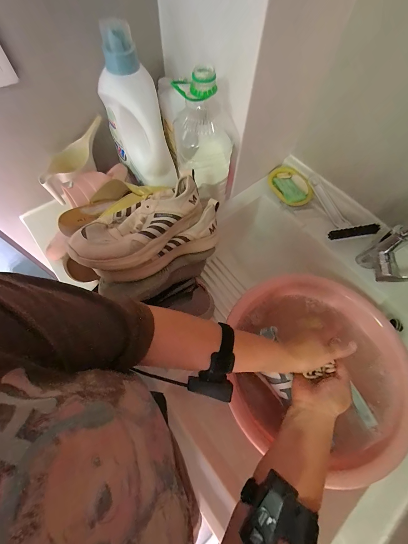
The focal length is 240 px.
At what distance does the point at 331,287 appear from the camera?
541mm

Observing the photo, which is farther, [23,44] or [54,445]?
[23,44]

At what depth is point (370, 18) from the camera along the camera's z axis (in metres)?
0.456

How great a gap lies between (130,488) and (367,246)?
2.152 feet

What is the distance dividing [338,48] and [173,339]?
2.190ft

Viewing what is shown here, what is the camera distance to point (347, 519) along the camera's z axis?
1.284 feet

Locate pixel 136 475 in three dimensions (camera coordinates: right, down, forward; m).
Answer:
(-0.057, 0.173, 0.201)

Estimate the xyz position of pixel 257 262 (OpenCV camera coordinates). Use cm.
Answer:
(15.2, -2.7, 66.8)

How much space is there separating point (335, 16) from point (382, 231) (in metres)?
0.437

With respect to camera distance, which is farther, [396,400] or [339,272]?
[339,272]

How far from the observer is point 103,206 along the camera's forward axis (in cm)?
48.4

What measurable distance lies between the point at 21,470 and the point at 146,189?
484 mm

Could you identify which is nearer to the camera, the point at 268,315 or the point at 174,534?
the point at 174,534

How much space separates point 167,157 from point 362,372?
62.9 centimetres

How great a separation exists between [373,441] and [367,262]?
37.6 cm

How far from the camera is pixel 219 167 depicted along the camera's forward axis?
526mm

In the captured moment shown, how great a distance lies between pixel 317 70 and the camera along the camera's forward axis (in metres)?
0.509

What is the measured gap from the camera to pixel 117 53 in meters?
0.408

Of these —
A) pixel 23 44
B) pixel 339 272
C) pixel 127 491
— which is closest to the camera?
pixel 127 491

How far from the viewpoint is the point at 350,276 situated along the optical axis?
1.999 ft

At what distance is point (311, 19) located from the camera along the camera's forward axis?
40.3 cm

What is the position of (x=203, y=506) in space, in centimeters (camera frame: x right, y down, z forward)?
(-0.1, 36.7, 37.1)

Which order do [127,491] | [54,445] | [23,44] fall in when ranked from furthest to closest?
1. [23,44]
2. [127,491]
3. [54,445]
